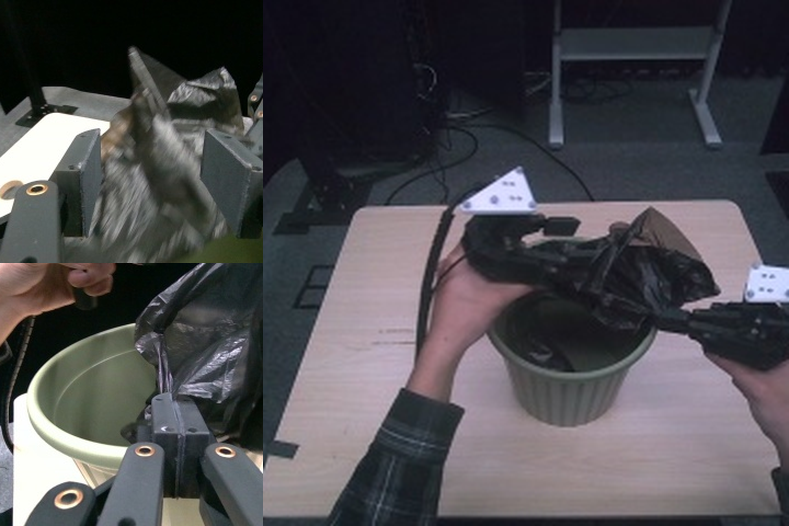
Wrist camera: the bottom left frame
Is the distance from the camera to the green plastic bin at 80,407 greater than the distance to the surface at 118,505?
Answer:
Yes
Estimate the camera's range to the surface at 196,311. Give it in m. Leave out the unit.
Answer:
0.142
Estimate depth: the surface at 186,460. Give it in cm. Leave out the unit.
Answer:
7.8
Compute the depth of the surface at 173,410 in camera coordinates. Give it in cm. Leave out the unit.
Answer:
9.2
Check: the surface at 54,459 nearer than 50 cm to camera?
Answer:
Yes
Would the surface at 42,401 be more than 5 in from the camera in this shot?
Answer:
Yes
